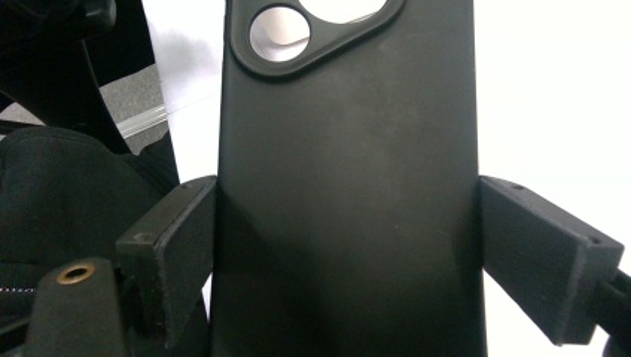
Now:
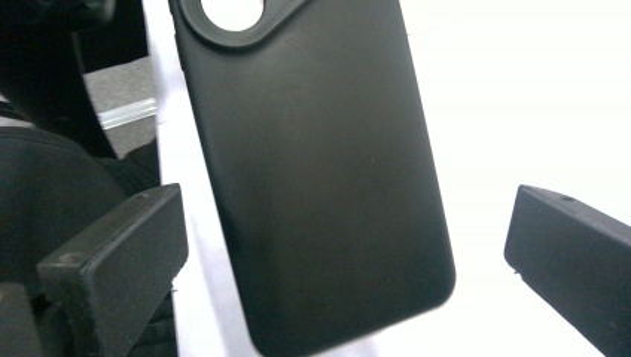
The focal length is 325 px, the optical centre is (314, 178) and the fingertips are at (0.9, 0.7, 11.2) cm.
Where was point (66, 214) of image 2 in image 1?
[96, 200]
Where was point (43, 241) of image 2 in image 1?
[79, 223]
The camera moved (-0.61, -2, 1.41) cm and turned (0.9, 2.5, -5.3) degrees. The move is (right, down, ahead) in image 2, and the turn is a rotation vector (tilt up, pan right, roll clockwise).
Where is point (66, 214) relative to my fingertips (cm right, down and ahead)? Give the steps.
Same point in image 1: (96, 200)
Lens distortion: small
With the camera's turn undone = (96, 200) rotated by (-0.9, -2.5, 5.3) degrees = (73, 184)
Shift in y = 184 - 214 = -30 px
Pixels from centre = 184 - 178 = 6 px
Depth = (focal length × move down - pixels from centre × move ahead) / shift = (325 × (-2) - 6 × 1.41) / (-30) = (-650 - 8.46) / (-30) = -658.46 / (-30) = 21.9 cm
Right of the camera ≈ -17.0 cm
Down from the camera ≈ 2.5 cm
From the fingertips = (right, down, depth) - fingertips = (-17.0, 2.5, 21.9) - (0.9, 0.7, 11.2) = (-17.9, 1.8, 10.7) cm
If I closed now, would that point be between the fingertips? no
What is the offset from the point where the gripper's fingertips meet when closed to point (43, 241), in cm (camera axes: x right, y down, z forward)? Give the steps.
Same point in image 1: (79, 223)
Lens distortion: small
With the camera's turn undone = (79, 223) rotated by (-0.9, -2.5, 5.3) degrees = (53, 206)
Shift in y = 206 - 241 = -35 px
Pixels from centre = 206 - 178 = 28 px
Depth = (focal length × move down - pixels from centre × move ahead) / shift = (325 × (-2) - 28 × 1.41) / (-35) = (-650 - 39.48) / (-35) = -689.48 / (-35) = 19.7 cm
Right of the camera ≈ -16.6 cm
Down from the camera ≈ 3.9 cm
From the fingertips = (right, down, depth) - fingertips = (-16.6, 3.9, 19.7) - (0.9, 0.7, 11.2) = (-17.5, 3.2, 8.5) cm
If I closed now, would that point be between the fingertips? no
